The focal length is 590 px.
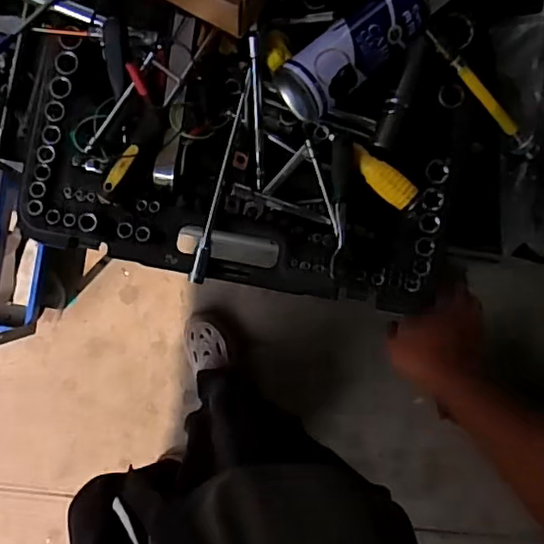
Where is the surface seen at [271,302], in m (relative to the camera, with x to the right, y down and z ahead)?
(-0.007, 0.073, 1.470)

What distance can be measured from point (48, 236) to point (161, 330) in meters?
0.831

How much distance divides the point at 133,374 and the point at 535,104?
1063 millimetres

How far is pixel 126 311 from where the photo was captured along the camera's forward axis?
1.420 m

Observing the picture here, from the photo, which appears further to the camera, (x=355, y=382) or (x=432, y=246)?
(x=355, y=382)

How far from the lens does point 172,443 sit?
1.432 m

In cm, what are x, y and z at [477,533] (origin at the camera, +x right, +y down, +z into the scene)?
(45.9, 59.5, 143.4)

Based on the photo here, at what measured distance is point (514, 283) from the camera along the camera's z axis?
4.900 ft

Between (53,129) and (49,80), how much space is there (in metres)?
0.051

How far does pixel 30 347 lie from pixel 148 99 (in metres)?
0.985

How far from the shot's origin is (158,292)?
1426mm

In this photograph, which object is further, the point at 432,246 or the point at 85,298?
the point at 85,298

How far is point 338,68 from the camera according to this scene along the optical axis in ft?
1.845

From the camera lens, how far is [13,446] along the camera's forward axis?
1383mm

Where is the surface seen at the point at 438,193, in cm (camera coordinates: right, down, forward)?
(17.3, -8.4, 65.0)

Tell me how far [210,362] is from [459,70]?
0.922 meters

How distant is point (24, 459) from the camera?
1.386 meters

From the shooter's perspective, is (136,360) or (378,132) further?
(136,360)

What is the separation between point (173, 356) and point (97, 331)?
0.197 metres

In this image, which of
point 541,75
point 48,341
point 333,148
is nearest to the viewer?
point 333,148

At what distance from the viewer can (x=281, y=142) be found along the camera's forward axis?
633mm

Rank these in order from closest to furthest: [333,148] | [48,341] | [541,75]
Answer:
[333,148] → [541,75] → [48,341]

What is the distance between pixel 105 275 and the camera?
1410 mm
